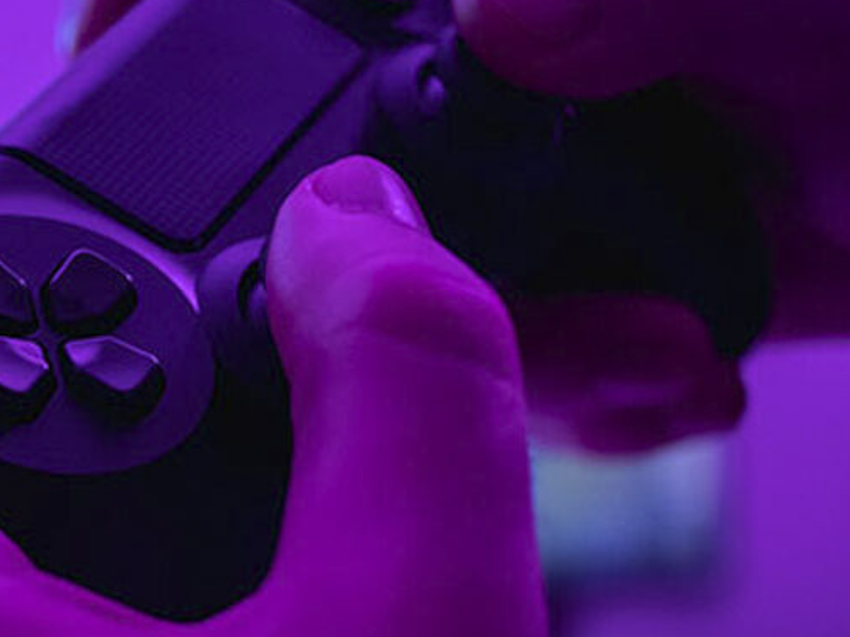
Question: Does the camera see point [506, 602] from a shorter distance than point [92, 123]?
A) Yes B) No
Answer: A) Yes

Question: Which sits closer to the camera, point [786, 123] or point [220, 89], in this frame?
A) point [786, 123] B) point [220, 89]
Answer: B) point [220, 89]

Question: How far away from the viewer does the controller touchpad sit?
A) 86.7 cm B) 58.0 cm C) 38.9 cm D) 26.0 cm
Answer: C) 38.9 cm

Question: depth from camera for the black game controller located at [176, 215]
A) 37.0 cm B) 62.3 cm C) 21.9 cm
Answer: A) 37.0 cm

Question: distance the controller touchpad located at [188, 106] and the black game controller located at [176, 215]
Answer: 2.6 cm.

